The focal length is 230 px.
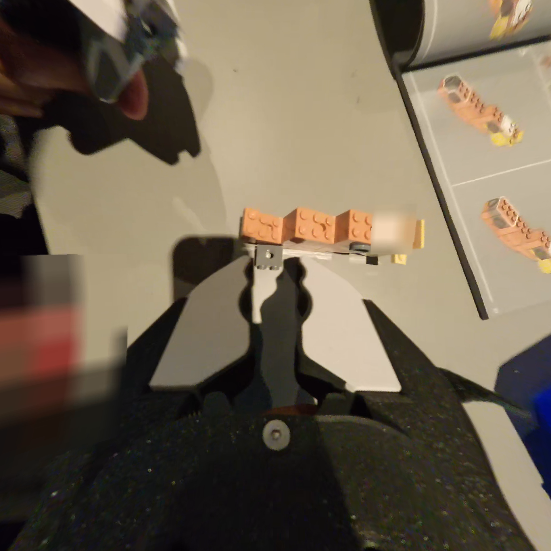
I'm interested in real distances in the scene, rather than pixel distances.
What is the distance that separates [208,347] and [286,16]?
9.13 inches

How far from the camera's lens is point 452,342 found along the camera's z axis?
6.00 inches

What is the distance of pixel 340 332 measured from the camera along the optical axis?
0.08m

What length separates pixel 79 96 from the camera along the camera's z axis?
0.501 ft

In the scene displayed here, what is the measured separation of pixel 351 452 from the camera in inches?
1.86

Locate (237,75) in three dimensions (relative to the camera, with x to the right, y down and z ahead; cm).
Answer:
(-2.6, -13.9, 16.1)

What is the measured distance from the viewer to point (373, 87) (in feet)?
0.55

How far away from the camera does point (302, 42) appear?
16.7cm

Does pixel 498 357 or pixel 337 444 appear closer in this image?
pixel 337 444

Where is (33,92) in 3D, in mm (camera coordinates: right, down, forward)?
(-130, -98, 125)

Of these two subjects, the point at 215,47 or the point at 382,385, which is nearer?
the point at 382,385

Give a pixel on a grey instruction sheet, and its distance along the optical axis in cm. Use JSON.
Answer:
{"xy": [477, 167], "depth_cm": 16.2}

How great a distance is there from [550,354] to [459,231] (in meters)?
0.10

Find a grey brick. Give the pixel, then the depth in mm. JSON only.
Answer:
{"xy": [268, 257], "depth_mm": 146}

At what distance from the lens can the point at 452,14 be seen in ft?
0.45

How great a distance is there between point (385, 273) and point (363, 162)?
79 mm

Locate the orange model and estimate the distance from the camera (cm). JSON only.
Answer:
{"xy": [307, 226], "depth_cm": 12.3}

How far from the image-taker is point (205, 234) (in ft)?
0.49

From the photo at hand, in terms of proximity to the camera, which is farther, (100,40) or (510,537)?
(100,40)

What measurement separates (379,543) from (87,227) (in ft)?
0.61
